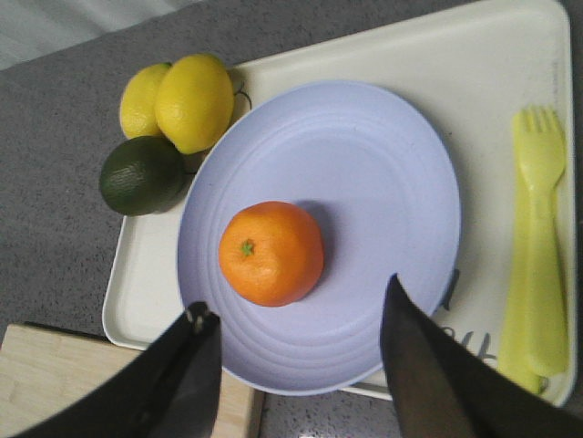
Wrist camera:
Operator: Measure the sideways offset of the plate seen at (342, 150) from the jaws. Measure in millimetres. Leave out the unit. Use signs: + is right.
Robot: 37
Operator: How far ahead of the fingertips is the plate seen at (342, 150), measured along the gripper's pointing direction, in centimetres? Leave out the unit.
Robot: 24.3
